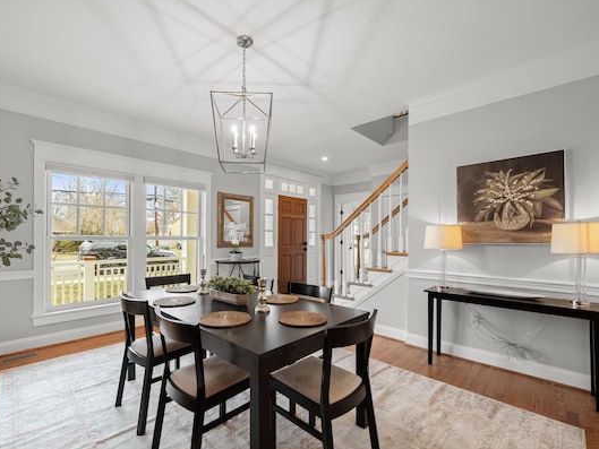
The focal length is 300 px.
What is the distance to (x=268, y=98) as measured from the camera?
327 cm

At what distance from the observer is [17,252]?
2979 millimetres

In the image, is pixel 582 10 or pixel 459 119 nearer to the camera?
pixel 582 10

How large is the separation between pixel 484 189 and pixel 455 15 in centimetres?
156

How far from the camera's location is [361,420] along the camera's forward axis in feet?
6.34

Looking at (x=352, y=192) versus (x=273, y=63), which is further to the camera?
(x=352, y=192)

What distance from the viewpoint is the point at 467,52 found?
2670mm

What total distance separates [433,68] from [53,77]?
3.60m

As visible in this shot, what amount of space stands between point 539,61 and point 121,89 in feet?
13.0

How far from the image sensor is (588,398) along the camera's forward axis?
7.89 ft

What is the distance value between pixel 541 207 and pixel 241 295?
2.70m

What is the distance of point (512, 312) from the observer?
2901 millimetres

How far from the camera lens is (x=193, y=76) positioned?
113 inches

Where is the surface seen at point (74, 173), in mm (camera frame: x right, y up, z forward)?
(-2672, 592, 3404)

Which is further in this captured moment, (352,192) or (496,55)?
(352,192)

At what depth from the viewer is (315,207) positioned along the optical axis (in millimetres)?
7003

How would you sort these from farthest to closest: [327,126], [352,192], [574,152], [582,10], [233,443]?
[352,192] → [327,126] → [574,152] → [582,10] → [233,443]

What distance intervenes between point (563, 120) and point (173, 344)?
144 inches

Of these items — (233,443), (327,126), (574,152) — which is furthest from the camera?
(327,126)

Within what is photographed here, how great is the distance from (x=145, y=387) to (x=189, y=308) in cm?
53

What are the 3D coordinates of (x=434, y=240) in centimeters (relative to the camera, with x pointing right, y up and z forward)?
(131, -17, 302)

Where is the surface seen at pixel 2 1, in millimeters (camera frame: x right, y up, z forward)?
(-1978, 1476, 1948)

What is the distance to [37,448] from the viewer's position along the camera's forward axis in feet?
5.24
